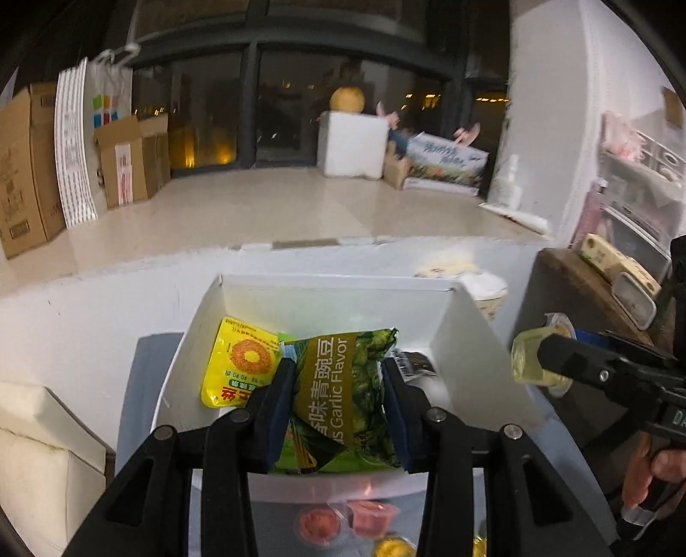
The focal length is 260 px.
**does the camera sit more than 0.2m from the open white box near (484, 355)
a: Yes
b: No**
a: Yes

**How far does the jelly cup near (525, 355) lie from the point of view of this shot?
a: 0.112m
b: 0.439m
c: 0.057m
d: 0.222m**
a: 0.112m

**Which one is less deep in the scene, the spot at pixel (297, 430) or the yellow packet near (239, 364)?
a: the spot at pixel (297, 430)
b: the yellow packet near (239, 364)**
a: the spot at pixel (297, 430)

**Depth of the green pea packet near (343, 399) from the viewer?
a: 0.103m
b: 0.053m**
a: 0.103m

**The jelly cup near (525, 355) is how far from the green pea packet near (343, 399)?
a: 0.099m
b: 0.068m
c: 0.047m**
a: 0.099m

